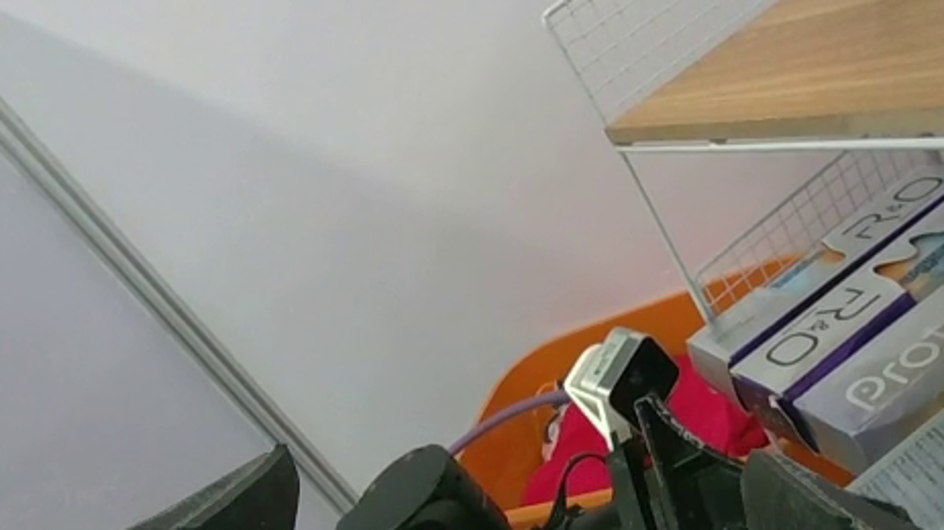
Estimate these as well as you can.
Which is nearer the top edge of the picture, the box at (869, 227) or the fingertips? the box at (869, 227)
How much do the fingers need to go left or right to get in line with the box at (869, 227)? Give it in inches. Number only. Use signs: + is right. 7.8
